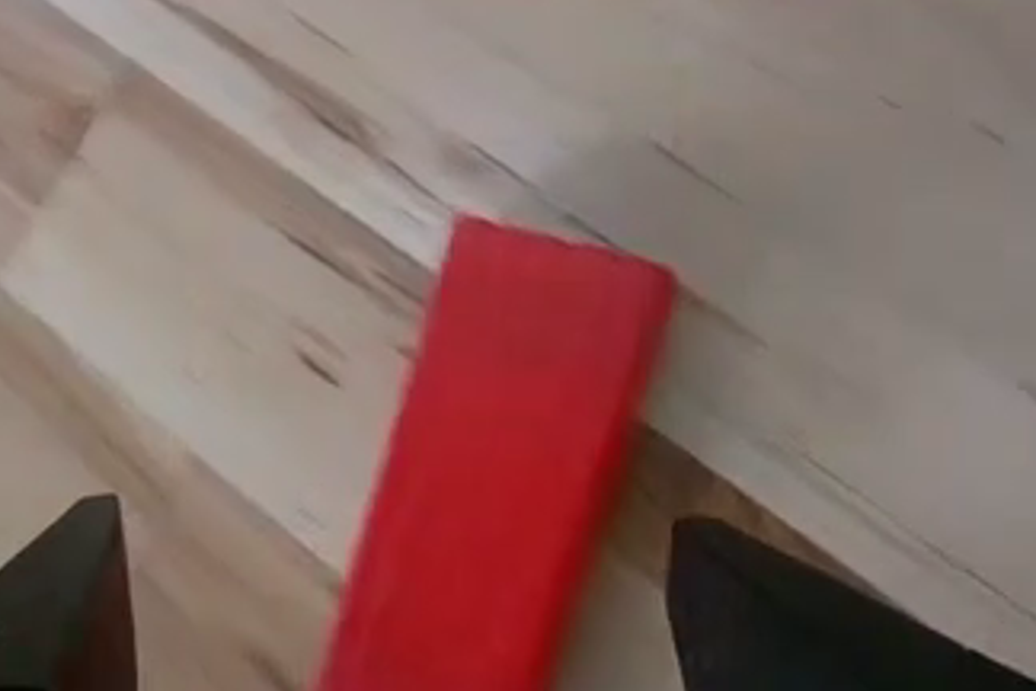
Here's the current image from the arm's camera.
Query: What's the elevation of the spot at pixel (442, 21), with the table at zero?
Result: 0.0 cm
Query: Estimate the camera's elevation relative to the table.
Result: 14.2 cm
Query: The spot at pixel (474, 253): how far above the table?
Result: 1.5 cm
